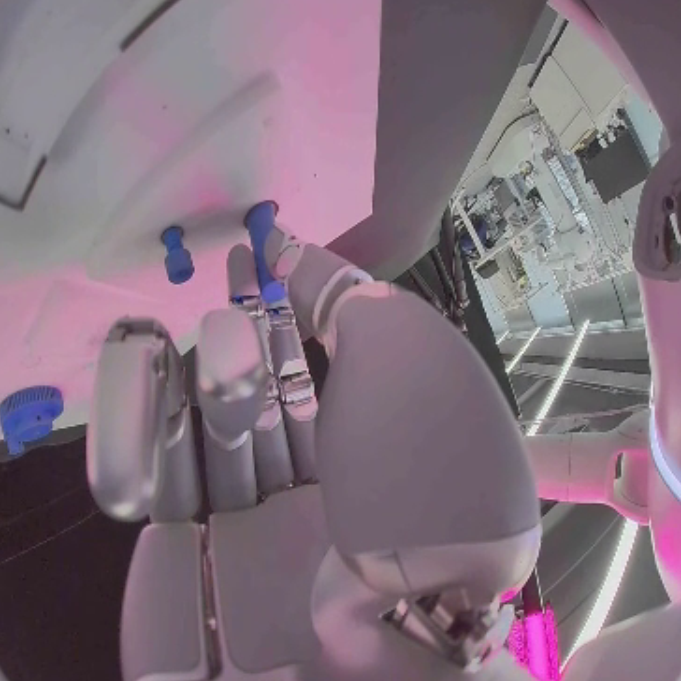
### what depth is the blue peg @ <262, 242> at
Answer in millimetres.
128 mm.

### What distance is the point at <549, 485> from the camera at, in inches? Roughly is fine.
12 in.

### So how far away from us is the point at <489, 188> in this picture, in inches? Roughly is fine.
109 in.

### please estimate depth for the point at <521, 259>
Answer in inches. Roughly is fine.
114 in.

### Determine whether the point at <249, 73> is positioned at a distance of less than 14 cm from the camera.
Yes.

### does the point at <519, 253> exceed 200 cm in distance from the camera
Yes.

